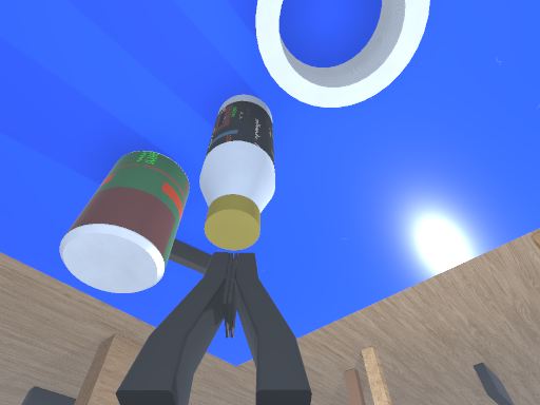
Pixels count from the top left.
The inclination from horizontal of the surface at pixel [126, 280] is 0 degrees.
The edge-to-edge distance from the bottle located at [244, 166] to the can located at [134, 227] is 5.3 cm.
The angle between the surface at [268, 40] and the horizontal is 0 degrees.
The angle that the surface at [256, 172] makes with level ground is 68 degrees.
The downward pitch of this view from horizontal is 52 degrees.
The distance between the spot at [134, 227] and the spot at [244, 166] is 9.5 cm.
